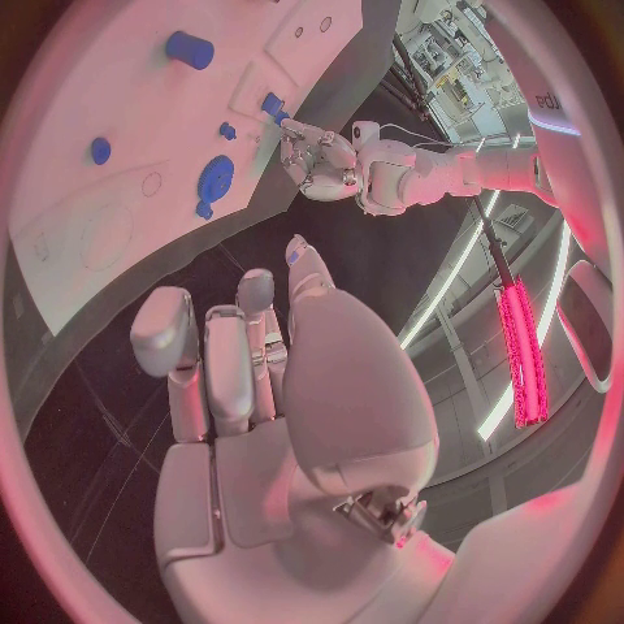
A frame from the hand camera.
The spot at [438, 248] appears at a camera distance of 1.122 m.
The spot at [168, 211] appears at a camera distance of 0.165 m.
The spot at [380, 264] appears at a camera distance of 1.131 m.
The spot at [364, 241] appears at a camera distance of 1.093 m.
